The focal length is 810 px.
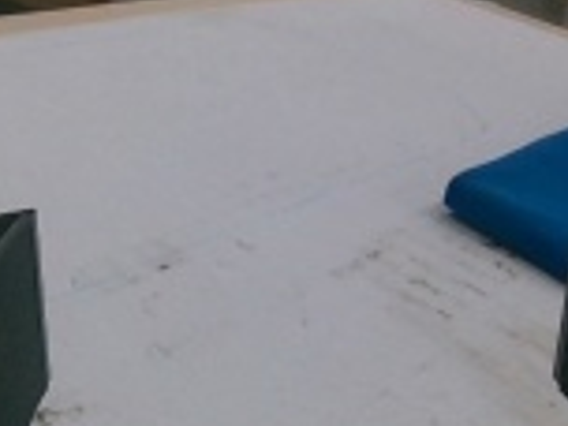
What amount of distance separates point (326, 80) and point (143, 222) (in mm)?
187

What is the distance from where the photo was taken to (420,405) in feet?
0.731

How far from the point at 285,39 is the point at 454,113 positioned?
0.120m

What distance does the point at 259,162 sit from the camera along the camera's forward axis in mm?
337

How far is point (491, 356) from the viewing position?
0.813 ft

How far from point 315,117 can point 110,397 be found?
0.216 metres

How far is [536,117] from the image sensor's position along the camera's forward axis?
1.452 ft

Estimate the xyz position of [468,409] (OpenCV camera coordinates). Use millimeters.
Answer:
(51, 54, 224)

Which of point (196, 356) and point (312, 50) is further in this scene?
point (312, 50)

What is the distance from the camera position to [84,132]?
1.098 ft

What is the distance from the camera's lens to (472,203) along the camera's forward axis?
311 mm

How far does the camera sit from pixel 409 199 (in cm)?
33.1

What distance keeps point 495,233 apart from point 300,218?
7.3 cm

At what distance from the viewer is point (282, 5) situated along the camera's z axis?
1.796 feet

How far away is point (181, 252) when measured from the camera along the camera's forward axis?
0.269 meters

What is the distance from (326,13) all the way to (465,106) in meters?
0.155

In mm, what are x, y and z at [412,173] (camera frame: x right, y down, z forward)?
(54, -16, 353)

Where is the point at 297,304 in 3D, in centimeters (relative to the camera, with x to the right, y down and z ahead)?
(0.4, 2.9, 25.4)

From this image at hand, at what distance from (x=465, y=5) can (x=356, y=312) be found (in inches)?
17.41
